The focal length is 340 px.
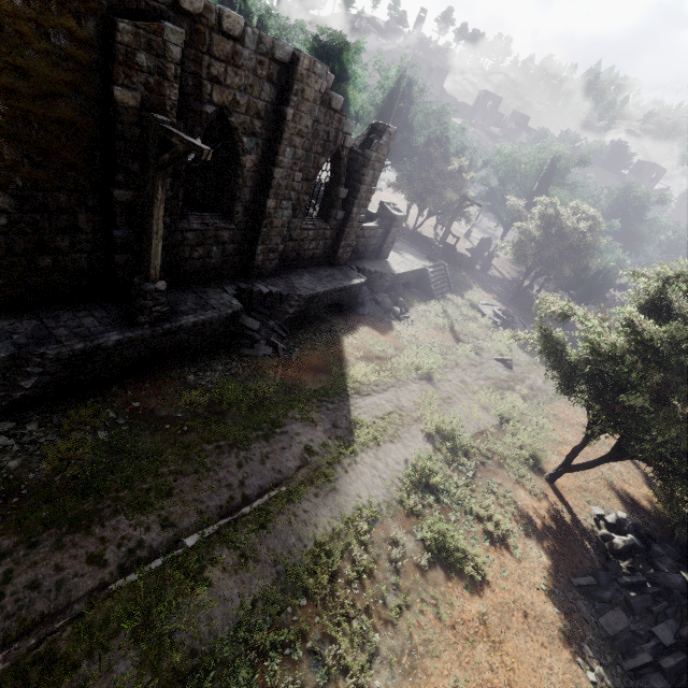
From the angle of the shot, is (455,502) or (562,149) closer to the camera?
(455,502)

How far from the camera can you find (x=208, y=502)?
7117mm

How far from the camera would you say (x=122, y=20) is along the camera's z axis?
6.33 meters

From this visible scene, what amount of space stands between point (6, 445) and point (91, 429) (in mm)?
1328

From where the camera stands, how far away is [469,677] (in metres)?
6.34

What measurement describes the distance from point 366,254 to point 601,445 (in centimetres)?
1500

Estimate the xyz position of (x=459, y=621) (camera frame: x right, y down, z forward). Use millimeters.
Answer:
(2374, 5708, 7066)

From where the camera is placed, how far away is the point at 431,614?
22.9ft

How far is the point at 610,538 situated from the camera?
34.8 ft

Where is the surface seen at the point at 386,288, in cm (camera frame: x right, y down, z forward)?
(245, -319, 1983)

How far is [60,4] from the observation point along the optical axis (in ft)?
19.2

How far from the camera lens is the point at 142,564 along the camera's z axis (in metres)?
5.68

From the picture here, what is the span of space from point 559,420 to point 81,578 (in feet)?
58.7

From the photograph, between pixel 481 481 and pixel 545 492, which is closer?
pixel 481 481

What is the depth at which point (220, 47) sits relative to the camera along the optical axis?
26.6 ft

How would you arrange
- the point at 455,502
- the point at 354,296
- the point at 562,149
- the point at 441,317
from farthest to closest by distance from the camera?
the point at 562,149
the point at 441,317
the point at 354,296
the point at 455,502

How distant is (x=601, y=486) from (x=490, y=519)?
6647 millimetres

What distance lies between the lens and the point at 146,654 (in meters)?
4.99

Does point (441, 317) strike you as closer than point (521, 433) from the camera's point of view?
No

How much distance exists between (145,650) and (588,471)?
49.8 feet

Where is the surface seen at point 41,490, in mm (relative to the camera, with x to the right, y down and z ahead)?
(-5440, 2638, 6184)

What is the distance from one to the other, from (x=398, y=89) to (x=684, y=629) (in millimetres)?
39332

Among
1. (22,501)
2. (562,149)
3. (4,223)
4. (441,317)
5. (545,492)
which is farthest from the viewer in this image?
(562,149)
